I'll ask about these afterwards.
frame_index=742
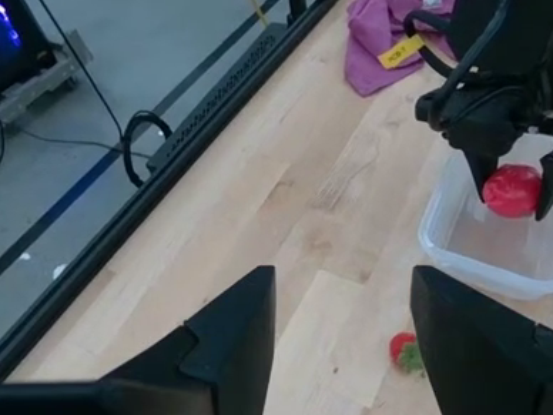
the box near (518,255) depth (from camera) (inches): 16
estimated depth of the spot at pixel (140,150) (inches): 72
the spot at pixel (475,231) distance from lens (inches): 17
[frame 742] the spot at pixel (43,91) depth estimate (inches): 85
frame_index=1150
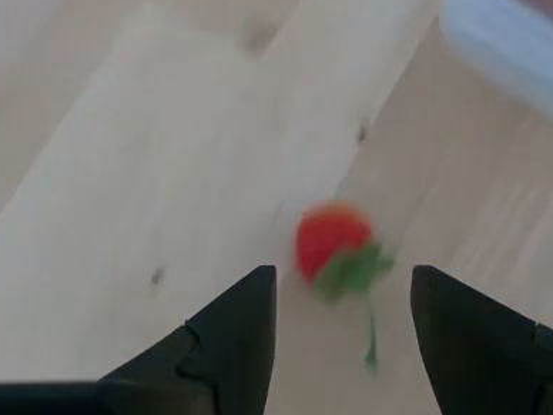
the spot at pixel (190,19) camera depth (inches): 6
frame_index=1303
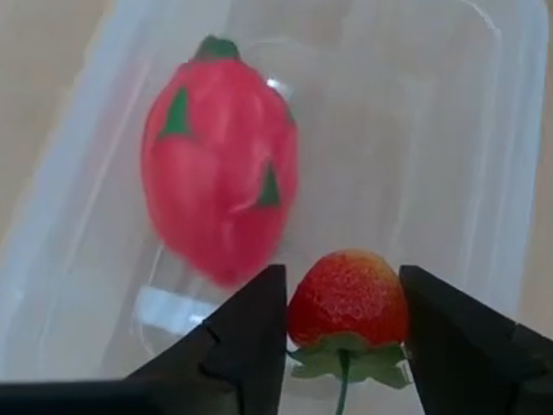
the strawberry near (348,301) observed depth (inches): 4
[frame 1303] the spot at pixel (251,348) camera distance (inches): 3
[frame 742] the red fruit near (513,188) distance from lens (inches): 15
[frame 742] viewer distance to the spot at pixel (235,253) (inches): 18
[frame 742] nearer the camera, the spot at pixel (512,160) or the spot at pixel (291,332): spot at pixel (291,332)
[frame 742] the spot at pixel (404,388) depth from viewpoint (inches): 14
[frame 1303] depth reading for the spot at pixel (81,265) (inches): 6
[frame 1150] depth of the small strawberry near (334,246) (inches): 6
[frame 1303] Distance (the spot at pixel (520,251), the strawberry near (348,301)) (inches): 4
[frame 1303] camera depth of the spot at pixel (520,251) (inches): 7
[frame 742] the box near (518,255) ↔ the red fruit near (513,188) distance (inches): 3
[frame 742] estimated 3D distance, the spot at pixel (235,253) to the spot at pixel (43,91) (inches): 81
